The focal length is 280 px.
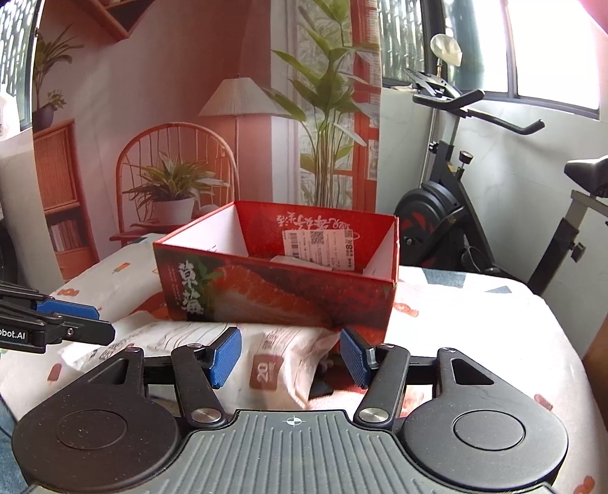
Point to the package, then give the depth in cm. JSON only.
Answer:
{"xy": [266, 374], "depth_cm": 20.4}

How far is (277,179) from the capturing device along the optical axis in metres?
0.90

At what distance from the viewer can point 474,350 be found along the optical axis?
1.078 ft

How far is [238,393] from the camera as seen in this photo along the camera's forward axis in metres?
0.20

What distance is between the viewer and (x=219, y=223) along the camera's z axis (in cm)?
48.9

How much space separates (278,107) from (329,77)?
20.3 cm

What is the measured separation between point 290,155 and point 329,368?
0.74 meters

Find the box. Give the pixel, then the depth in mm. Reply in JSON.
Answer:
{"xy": [274, 296], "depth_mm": 308}

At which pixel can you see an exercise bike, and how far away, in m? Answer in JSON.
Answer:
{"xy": [456, 213], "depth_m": 0.882}

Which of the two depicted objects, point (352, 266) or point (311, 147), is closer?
point (352, 266)

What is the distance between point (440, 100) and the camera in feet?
2.07

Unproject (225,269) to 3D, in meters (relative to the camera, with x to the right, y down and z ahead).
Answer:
(-0.074, 0.004, 0.317)

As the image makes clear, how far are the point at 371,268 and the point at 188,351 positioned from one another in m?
0.37

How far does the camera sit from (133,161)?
2.498 ft

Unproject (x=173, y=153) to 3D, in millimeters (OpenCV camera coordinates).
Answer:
(-365, -351, 788)

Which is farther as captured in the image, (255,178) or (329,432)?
(255,178)

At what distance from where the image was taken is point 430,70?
1181 mm

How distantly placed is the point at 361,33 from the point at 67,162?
1.09 meters

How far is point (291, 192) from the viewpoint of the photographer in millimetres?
934

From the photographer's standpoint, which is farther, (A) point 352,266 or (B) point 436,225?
(B) point 436,225
